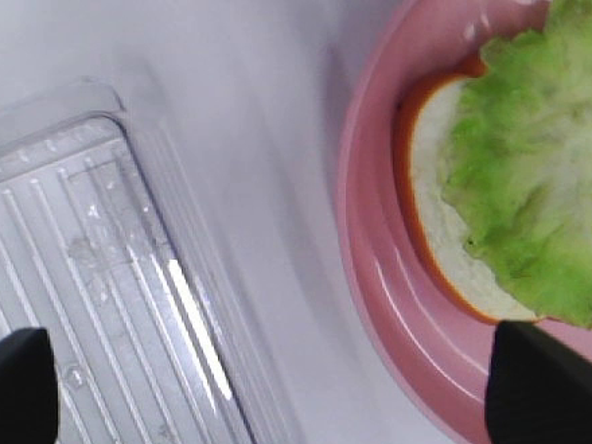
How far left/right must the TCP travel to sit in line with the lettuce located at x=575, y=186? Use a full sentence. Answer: The left/right displacement of the lettuce located at x=575, y=186 relative to the tool tip is 10.6 centimeters to the right.
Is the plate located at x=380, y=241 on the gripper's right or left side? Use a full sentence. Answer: Measured against the claw, the plate located at x=380, y=241 lies right.
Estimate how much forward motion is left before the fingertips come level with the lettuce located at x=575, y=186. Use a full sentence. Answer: Along where the gripper points, the separation between its tips and the lettuce located at x=575, y=186 is 11.2 centimeters.
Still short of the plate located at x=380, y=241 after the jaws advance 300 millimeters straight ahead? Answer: No.
